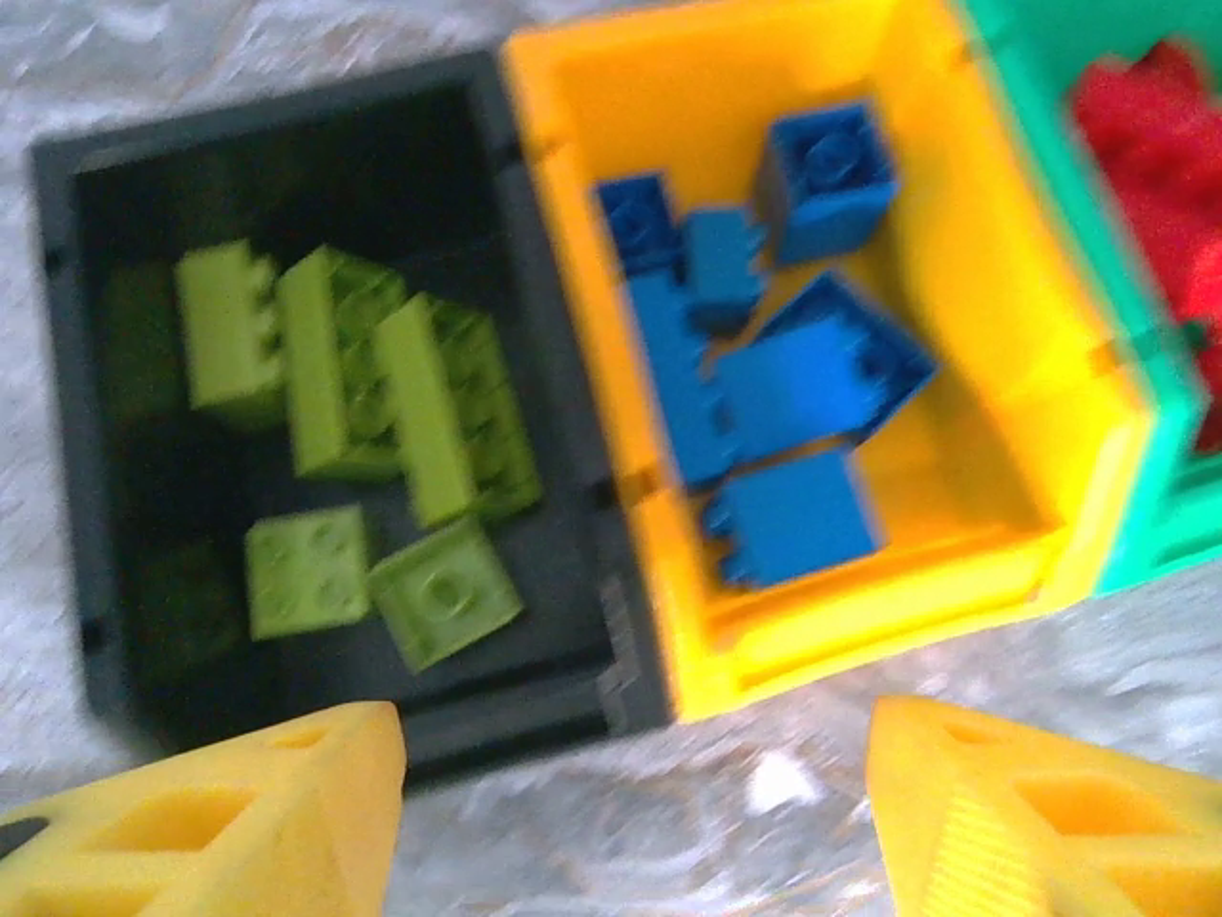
In this image, is the blue lego near [825, 182] narrower than 2.8in? Return JSON.
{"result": true}
Find the distance between the small blue studded plastic brick near [888, 358] and the camera. Answer in inches. Return JSON.
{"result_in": 9.2}
Estimate the distance between the camera and the orange-yellow bin near [999, 478]. Answer in inches. Return JSON.
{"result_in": 8.6}
Work out how far the blue lego near [825, 182] is from the camera's viewpoint. Answer in inches. Return JSON.
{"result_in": 9.0}
How far is the orange-yellow bin near [999, 478] from the small blue studded plastic brick near [888, 358] (inches)? Return JSON.
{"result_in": 1.9}
